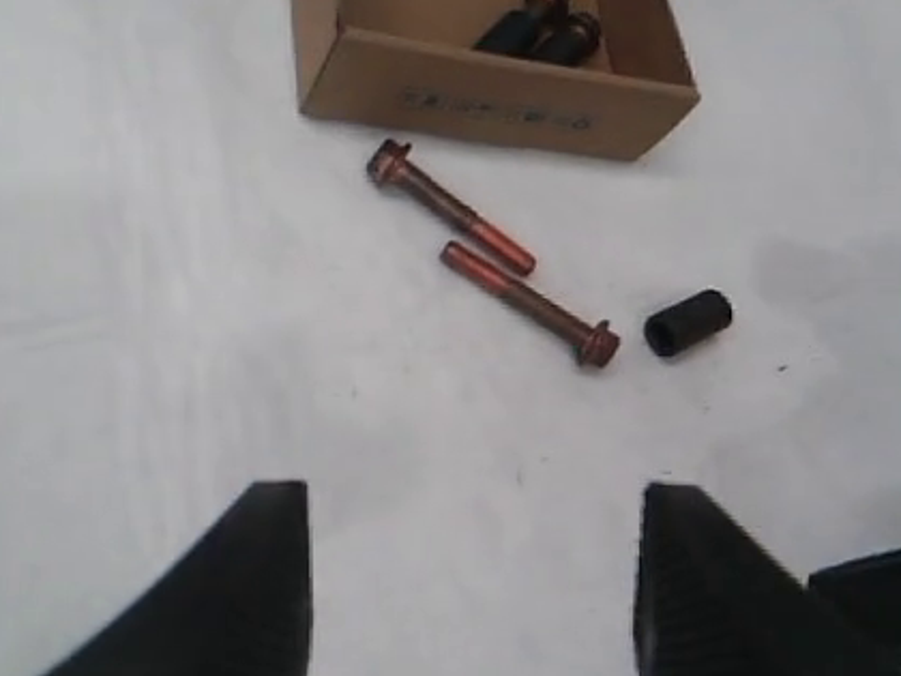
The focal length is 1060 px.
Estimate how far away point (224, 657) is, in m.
0.084
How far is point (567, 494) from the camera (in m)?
0.375
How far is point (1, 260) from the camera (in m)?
0.329
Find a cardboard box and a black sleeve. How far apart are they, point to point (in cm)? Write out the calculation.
Cardboard box: at (488, 121), depth ≈ 40.8 cm
Black sleeve: at (685, 322), depth ≈ 40.8 cm
Gap across the image ≈ 10.9 cm
Depth gap = 40.8 − 40.8 = 0.0 cm
Total distance = √(gap across the image² + depth gap²) = √(10.9² + 0.0²) = 10.9 cm
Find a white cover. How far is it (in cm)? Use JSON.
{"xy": [39, 234], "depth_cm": 33.7}
